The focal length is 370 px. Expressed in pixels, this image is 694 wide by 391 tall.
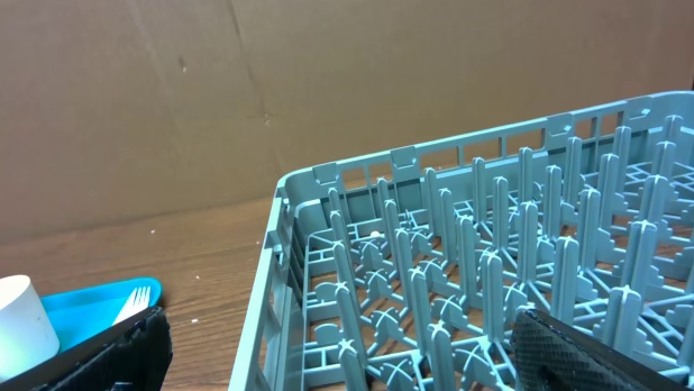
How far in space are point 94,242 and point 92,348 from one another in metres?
0.685

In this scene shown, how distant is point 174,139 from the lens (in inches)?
23.81

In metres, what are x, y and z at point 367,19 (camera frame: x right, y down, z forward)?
(0.030, -0.255, 0.526)

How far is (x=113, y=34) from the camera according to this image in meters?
0.529

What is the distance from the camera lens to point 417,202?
1.406ft

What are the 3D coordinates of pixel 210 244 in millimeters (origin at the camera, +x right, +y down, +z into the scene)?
(-204, 73, 541)

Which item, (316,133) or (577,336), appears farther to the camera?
(316,133)

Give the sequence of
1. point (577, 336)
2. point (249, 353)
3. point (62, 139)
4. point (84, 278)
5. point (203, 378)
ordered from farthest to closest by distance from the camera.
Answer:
point (62, 139), point (84, 278), point (203, 378), point (249, 353), point (577, 336)

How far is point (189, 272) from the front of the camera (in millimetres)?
481

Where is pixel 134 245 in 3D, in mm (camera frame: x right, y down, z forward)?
(-348, 82, 587)

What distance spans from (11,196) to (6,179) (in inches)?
1.34

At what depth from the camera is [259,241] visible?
0.522 metres

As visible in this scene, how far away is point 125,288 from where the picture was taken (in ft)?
1.472

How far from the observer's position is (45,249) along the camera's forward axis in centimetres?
63.8

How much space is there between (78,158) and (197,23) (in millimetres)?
326

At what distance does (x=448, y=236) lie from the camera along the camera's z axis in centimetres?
34.7

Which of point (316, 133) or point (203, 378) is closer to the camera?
point (203, 378)

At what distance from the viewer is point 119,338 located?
0.242 ft

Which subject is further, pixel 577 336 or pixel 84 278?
pixel 84 278

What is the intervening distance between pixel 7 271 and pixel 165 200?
270mm

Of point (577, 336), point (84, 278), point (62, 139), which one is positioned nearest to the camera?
point (577, 336)

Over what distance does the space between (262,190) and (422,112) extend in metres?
0.306

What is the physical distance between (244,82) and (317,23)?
143 mm
